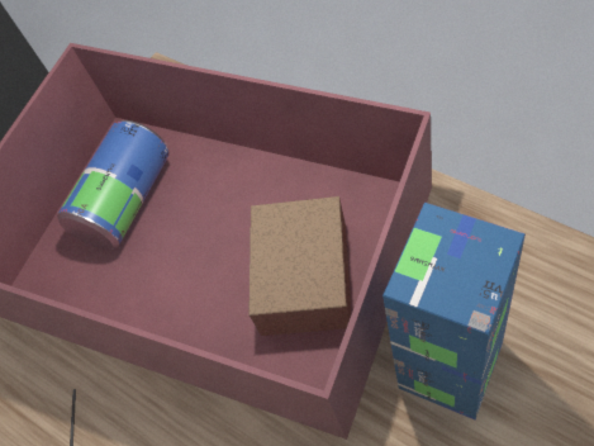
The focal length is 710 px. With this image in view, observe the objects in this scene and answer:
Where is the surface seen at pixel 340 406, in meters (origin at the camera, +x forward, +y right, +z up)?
(0.539, 0.033, -0.138)

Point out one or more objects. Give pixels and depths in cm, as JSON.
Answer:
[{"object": "can", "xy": [114, 185], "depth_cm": 69.5}, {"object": "box", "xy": [299, 267], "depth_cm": 62.5}]

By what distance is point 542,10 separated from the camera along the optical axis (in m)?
1.744

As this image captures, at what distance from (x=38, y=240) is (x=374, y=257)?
39.1 centimetres

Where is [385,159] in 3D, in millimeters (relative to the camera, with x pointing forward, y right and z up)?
(684, 86, 62)

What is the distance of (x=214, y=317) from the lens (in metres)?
0.672

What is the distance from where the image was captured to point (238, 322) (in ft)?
2.183

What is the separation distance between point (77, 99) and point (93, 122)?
0.039 m

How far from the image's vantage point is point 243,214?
2.375ft

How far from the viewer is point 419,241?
458 mm

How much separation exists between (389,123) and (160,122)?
0.938 ft

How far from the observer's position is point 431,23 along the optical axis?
5.859ft

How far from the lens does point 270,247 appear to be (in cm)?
64.0

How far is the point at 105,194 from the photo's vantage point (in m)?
0.689

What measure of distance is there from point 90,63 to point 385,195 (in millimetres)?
336

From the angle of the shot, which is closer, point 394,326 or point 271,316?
point 394,326
